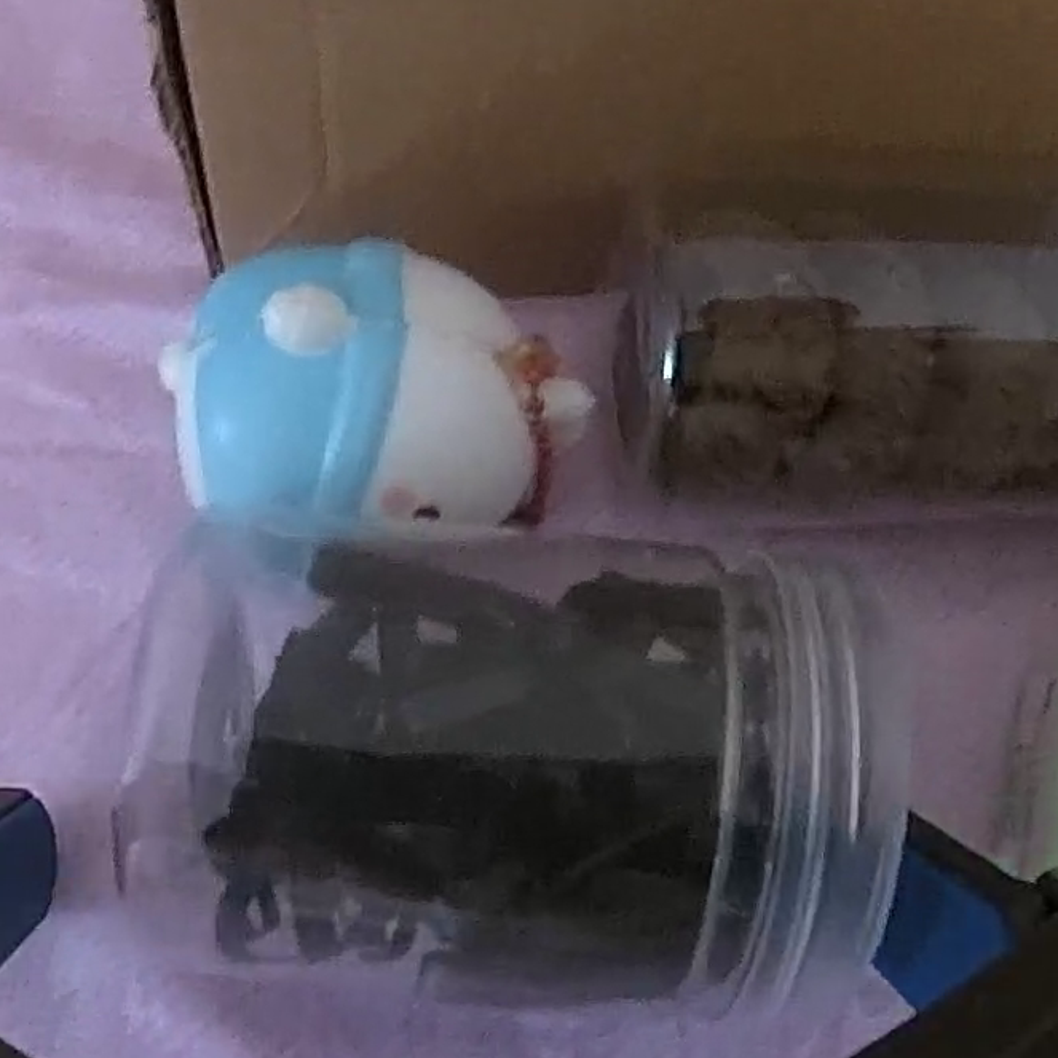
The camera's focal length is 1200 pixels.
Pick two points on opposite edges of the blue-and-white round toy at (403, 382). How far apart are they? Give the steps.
True size ≈ 5.2 cm
Edge pixels: (163, 378), (581, 385)
Size in the image = sqrt((581 - 163)^2 + (385 - 378)^2) = 418 px
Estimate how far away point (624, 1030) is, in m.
0.137
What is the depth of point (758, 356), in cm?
14.5
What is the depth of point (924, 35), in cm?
14.3
